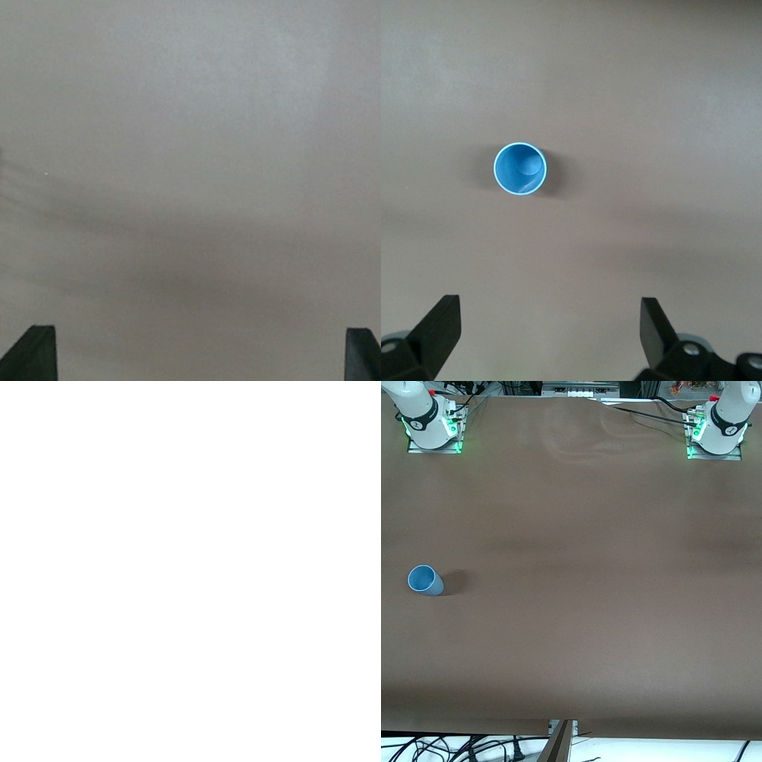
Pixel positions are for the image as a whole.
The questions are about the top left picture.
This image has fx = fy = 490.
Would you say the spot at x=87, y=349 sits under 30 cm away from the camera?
nope

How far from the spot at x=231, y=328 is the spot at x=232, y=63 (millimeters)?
336

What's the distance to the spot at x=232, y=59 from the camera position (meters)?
0.590

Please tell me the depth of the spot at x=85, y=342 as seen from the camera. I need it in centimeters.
65.8

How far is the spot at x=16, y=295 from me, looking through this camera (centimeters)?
65.7

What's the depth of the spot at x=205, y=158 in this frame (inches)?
24.1

